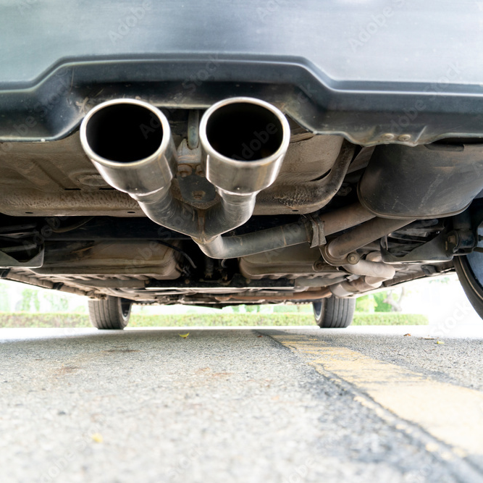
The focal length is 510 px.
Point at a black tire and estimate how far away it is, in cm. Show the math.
Position in the image: (110, 313)
Edge pixels: (88, 314), (130, 312)
Span in the image = √((130 - 88)² + (314 - 312)²) = 42 px
True span ≈ 17.7 cm
Distance = focal length × true span / span in the image = 510 × 17.7 / 42 = 214.9 cm
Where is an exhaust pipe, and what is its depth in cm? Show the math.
Position in the image: (154, 162)
Edge pixels: (85, 150), (280, 166)
Span in the image = √((280 - 85)² + (166 - 150)²) = 196 px
True span ≈ 19.4 cm
Distance = focal length × true span / span in the image = 510 × 19.4 / 196 = 50.5 cm
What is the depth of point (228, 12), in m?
0.494
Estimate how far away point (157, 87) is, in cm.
49.9
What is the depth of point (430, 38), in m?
0.505
